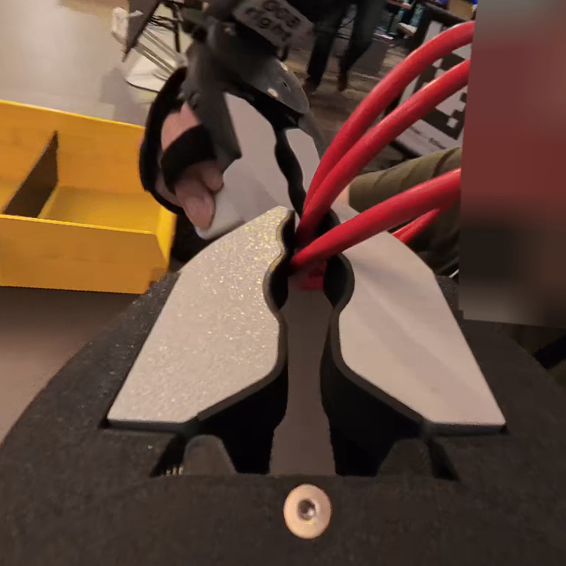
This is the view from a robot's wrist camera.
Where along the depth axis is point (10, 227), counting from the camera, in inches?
14.0
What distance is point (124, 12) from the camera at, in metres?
0.898
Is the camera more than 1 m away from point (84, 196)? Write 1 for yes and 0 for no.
0
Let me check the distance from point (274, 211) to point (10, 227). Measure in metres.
0.334
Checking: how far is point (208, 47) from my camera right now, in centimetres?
19.1
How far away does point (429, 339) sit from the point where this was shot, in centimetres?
7.8
